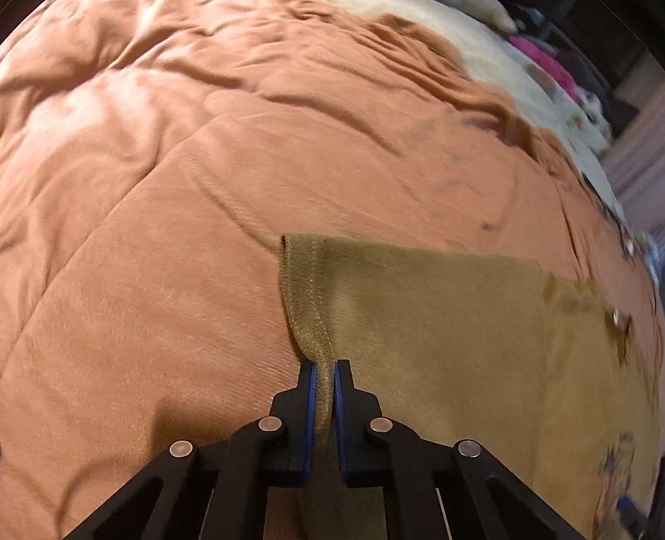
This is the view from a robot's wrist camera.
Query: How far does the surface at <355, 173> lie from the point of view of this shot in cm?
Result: 18.5
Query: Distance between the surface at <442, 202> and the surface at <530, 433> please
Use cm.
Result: 17.0
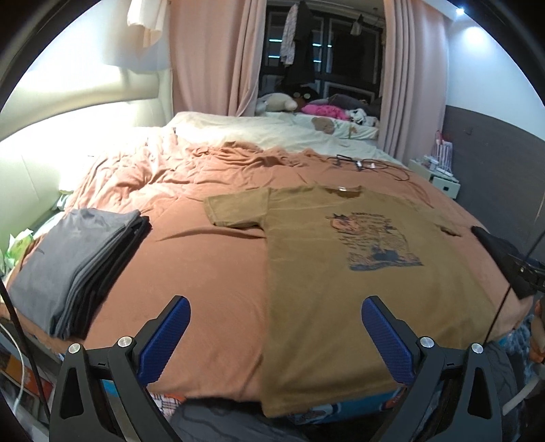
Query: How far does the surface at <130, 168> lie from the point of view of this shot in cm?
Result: 60.3
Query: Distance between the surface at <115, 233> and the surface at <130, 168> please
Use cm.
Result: 43.1
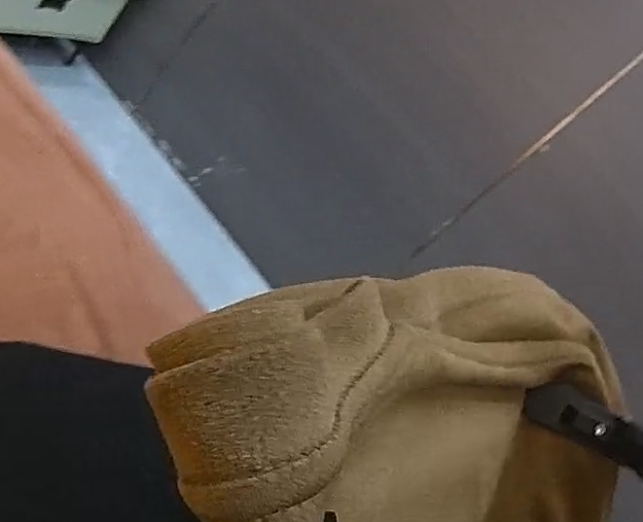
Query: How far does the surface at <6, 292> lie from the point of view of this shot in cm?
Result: 28.6
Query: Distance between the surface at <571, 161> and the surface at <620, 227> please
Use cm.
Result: 13.9
